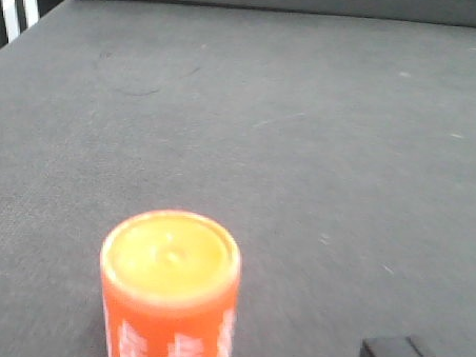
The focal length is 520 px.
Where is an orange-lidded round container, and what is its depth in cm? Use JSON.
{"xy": [170, 261], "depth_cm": 15.8}
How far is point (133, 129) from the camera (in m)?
0.391
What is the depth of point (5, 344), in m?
0.225
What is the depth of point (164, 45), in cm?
52.7
